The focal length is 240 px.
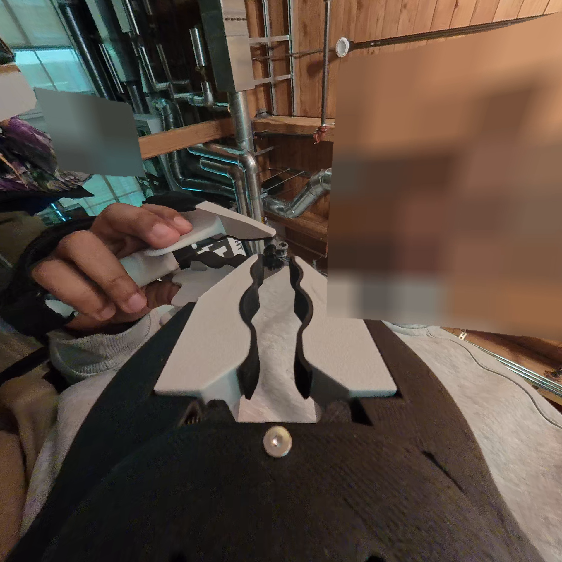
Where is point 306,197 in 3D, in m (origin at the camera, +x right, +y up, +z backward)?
(0.275, 0.883, -2.500)

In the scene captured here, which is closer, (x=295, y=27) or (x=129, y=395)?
(x=129, y=395)

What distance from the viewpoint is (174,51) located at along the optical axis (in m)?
3.26

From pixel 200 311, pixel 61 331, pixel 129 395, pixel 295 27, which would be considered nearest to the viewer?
pixel 129 395

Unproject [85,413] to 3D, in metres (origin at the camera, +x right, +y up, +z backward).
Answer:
(-0.142, -0.096, -0.171)

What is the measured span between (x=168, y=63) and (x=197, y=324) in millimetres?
4889

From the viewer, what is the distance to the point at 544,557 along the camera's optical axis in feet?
0.46

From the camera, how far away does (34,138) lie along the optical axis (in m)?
1.25

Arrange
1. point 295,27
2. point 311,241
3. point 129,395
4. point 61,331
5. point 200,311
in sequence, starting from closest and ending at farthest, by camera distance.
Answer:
point 129,395
point 200,311
point 61,331
point 295,27
point 311,241

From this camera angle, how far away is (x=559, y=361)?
6.866 feet

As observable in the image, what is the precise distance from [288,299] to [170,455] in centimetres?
27.3

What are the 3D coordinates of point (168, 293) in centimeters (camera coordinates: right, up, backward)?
(-8.9, -1.0, -18.7)

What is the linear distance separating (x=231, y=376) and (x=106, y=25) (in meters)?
5.72

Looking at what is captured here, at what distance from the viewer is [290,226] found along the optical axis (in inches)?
131.39

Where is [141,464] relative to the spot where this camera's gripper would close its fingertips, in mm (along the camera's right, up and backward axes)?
(-28, -51, 106)

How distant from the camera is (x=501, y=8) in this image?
4.977 ft

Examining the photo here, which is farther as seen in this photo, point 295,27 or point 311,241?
point 311,241

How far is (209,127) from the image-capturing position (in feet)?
9.09

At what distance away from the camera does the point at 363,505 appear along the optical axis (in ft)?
0.14

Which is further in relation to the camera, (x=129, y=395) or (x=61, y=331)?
(x=61, y=331)

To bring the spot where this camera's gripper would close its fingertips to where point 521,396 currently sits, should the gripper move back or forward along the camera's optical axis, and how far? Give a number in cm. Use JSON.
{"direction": "forward", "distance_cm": 6.6}

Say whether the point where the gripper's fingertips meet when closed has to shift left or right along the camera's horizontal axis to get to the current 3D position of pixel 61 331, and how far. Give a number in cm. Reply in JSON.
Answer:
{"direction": "left", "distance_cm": 19.6}

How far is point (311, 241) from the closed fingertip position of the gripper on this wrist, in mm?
3454

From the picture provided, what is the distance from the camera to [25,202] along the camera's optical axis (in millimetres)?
1571

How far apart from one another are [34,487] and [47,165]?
187.4cm

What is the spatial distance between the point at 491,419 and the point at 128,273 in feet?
1.04

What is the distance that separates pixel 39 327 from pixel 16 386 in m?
0.09
